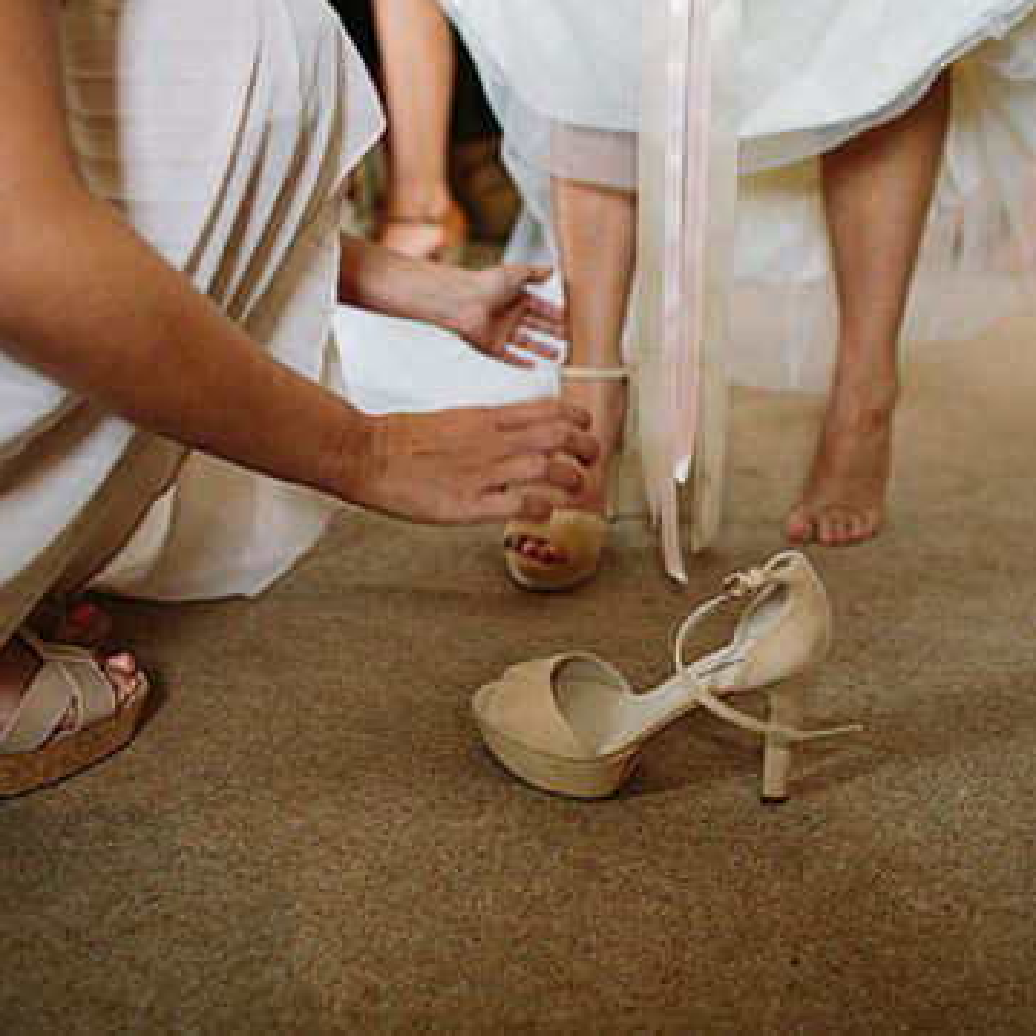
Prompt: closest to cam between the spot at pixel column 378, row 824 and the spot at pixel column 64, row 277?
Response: That's the spot at pixel column 64, row 277.

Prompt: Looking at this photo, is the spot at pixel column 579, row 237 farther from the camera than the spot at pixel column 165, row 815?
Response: Yes

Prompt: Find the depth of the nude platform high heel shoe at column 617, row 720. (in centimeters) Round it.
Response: 76 centimeters.

